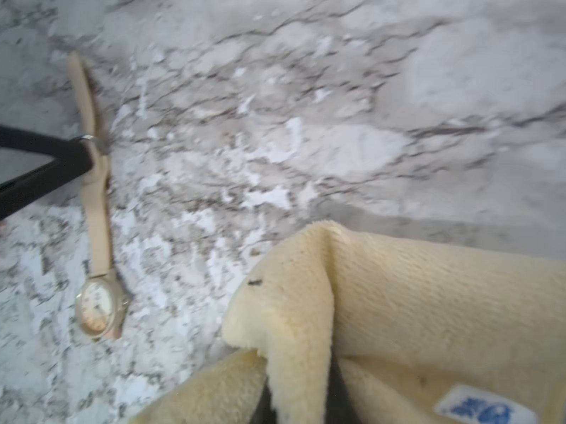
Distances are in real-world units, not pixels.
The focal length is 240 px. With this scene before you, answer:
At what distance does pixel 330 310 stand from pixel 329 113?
84mm

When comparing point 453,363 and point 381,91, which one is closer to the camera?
point 453,363

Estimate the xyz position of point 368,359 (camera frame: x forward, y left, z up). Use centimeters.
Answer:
(8.7, -3.2, -5.1)

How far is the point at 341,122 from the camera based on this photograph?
0.370 feet

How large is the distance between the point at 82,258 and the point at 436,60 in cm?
22.0

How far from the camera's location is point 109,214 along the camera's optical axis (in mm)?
151

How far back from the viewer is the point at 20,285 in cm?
17.1

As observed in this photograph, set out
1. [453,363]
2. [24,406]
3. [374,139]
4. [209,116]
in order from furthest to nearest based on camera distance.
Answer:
[24,406] > [209,116] > [374,139] > [453,363]

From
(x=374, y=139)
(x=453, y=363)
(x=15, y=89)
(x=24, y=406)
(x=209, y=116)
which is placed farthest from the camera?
(x=15, y=89)

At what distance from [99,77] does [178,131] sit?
7.7 centimetres

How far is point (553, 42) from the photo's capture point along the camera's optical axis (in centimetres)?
9.0

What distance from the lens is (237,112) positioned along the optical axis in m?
0.131

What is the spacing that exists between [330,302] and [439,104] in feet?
0.302

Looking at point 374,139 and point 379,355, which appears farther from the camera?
point 374,139

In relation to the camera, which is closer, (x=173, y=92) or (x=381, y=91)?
(x=381, y=91)

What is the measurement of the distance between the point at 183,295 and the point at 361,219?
100mm

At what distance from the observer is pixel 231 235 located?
125 millimetres

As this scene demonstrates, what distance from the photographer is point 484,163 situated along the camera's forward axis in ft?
0.306

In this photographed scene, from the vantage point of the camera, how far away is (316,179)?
11.4cm

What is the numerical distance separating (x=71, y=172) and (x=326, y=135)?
143 mm

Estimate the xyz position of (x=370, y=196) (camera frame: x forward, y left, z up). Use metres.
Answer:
(0.106, -0.040, 0.007)

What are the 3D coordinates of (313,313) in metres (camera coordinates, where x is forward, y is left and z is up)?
(0.073, -0.010, -0.029)

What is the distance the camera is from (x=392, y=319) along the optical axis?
0.267 feet
